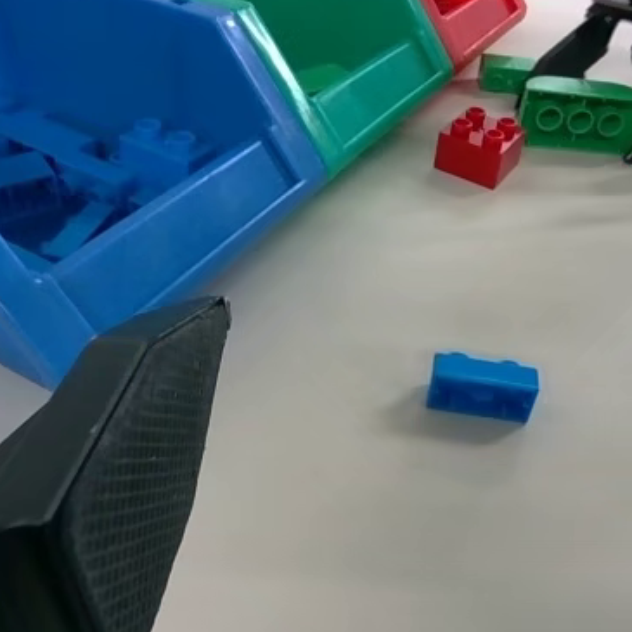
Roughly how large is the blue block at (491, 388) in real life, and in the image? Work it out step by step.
True span ~ 3.2 cm
Edge pixels: (431, 378), (537, 396)
Span in the image = sqrt((537 - 431)**2 + (396 - 378)**2) = 108 px
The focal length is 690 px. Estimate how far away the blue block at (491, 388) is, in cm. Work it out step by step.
Depth = focal length * true span / span in the image = 690 * 3.2 / 108 = 20.4 cm
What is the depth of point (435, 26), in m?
0.334
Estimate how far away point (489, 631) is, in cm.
17.0
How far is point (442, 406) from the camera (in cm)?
21.6
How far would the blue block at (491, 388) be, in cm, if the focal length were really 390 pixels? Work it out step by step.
Depth = focal length * true span / span in the image = 390 * 3.2 / 108 = 11.6 cm
